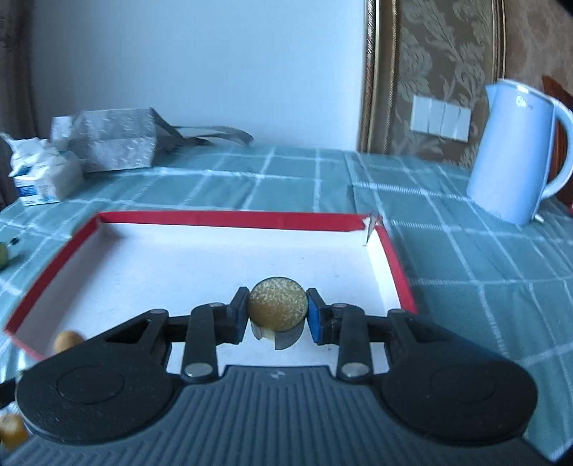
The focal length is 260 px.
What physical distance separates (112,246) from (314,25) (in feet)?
2.072

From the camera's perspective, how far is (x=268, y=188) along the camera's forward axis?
15.63 inches

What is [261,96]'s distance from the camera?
24.77 inches

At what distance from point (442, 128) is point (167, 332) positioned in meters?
0.716

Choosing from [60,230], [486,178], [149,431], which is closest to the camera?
[149,431]

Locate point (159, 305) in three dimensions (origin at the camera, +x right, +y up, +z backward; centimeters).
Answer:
(-9.9, -6.5, -20.5)

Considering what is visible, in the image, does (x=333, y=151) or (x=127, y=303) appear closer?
(x=127, y=303)

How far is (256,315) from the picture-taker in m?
0.127

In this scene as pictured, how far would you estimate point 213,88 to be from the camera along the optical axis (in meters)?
0.631

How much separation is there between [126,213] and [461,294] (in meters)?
0.371

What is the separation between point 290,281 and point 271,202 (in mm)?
235

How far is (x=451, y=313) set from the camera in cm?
19.6

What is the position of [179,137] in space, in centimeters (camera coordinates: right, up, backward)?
(-22.0, 20.6, -55.9)

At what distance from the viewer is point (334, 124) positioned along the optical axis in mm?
639

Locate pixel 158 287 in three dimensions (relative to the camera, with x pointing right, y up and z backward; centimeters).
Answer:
(-10.7, -5.4, -22.2)

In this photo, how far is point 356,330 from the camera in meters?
0.076

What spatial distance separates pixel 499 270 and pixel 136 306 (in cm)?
39.1

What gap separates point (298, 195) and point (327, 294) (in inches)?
7.48

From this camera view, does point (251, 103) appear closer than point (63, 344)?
No

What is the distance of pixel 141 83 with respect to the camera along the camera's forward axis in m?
0.640

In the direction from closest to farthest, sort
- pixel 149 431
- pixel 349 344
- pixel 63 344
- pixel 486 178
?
1. pixel 149 431
2. pixel 349 344
3. pixel 63 344
4. pixel 486 178

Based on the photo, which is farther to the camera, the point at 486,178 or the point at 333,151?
the point at 333,151

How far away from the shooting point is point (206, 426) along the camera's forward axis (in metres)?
0.039
